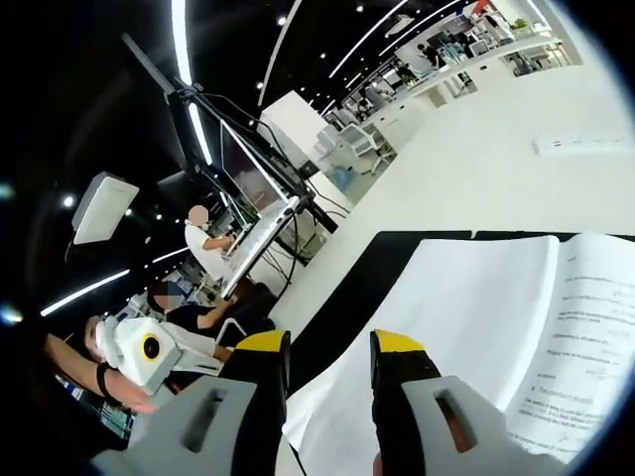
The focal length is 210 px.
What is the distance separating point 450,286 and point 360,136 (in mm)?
3120

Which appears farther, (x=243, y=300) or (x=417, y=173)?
(x=243, y=300)

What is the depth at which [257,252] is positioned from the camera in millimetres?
415

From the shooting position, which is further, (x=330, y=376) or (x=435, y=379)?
(x=330, y=376)

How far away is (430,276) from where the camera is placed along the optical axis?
20.9 centimetres

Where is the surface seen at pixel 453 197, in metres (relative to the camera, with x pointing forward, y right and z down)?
(0.267, 0.192, -0.067)

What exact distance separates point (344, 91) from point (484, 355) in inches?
229.05

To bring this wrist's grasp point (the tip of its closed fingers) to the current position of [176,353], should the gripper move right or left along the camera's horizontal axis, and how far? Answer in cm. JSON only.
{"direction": "left", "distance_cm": 16.5}

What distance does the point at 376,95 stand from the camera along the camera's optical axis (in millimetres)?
3671

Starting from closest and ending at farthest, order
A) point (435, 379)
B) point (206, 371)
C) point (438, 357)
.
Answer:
point (435, 379) → point (438, 357) → point (206, 371)

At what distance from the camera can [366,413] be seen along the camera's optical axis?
13.7 cm

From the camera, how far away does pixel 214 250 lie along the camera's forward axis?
2004 millimetres

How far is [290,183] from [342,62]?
5.447 m

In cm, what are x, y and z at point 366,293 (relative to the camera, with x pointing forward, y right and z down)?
(27.4, 5.5, 6.8)

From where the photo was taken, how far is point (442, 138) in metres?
0.450

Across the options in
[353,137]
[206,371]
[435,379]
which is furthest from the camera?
[353,137]

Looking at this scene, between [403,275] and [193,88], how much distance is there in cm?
74.9

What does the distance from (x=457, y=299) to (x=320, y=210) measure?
518 mm

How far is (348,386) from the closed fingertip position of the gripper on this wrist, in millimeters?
100

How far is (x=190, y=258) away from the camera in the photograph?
4743 millimetres

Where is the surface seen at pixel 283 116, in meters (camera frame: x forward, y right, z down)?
(3.829, -0.911, -2.704)

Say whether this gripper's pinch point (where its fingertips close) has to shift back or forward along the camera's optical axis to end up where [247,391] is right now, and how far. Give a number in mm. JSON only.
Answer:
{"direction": "back", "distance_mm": 75}

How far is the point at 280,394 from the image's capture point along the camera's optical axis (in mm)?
63

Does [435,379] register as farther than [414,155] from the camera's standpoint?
No

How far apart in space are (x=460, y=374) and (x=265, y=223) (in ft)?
1.607

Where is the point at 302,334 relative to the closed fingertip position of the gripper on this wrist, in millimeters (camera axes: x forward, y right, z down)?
(182, -42, 84)

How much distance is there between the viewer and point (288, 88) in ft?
12.527
